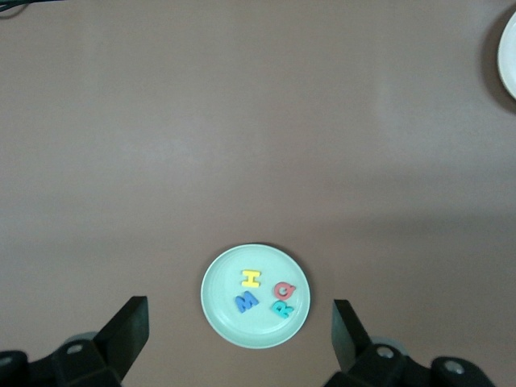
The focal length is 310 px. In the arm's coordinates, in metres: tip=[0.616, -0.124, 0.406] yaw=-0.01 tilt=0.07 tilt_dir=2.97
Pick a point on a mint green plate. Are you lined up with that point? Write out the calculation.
Mint green plate: pixel (266, 261)
Spot straight below the gripper: (271, 213)
Offset right in the image ≈ -0.011 m
Offset up in the image ≈ -0.089 m
Image right, in the arm's axes = (cos(yaw), sin(yaw)) = (cos(-0.01), sin(-0.01)) = (1.000, -0.010)
Image up, in the arm's axes = (-sin(yaw), cos(yaw)) = (0.010, 1.000)
Move = offset right * image right + offset up * image up = -0.011 * (1.000, -0.010) + (-0.089) * (0.010, 1.000) = (-0.012, -0.089) m
New position = tip + move = (0.616, -0.124) + (-0.012, -0.089) = (0.604, -0.213) m
Distance to move = sqrt((-0.012)^2 + (-0.089)^2) = 0.090 m
Lined up (within 0.02 m)? 0.090 >= 0.02, so no
